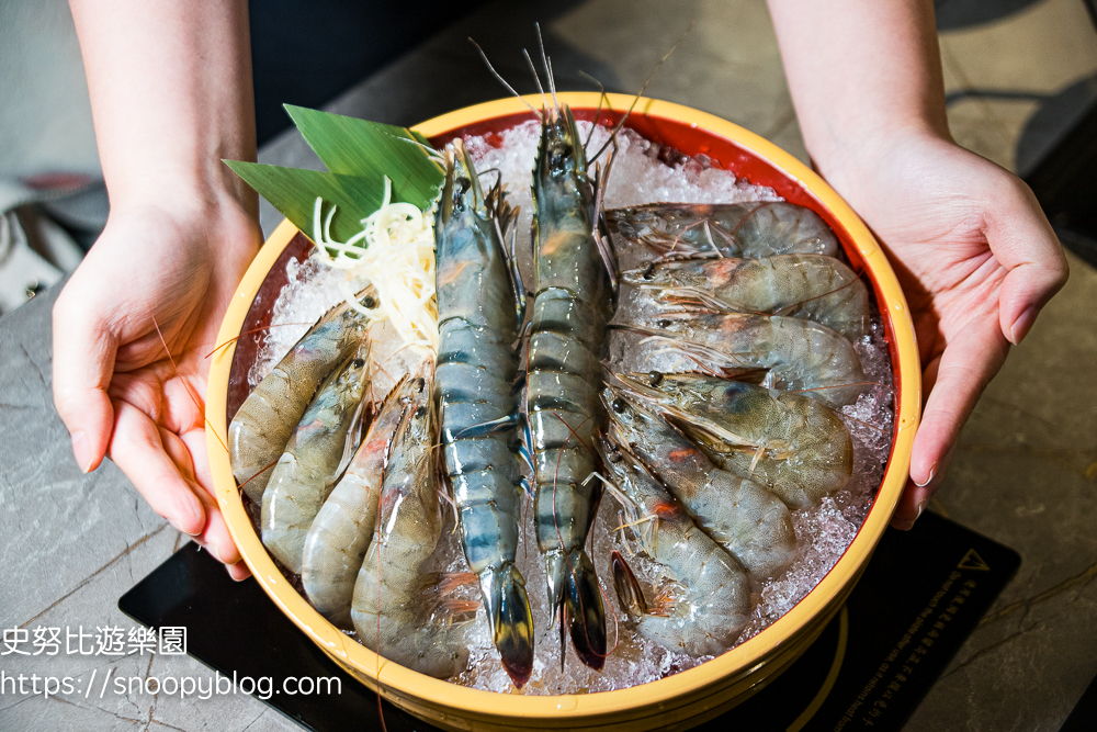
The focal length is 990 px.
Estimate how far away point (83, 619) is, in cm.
45.7
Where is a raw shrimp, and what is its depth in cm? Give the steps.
Location: (566, 376)
Edges: (562, 109), (584, 662)
Span in pixels = sqrt((584 - 562)^2 + (662 - 109)^2) = 553 px
True span: about 23.4 cm
Distance = focal length * true span / span in pixels = 990 * 23.4 / 553 = 41.9 cm
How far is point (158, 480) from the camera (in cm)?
41.9
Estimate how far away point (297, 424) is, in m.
0.428
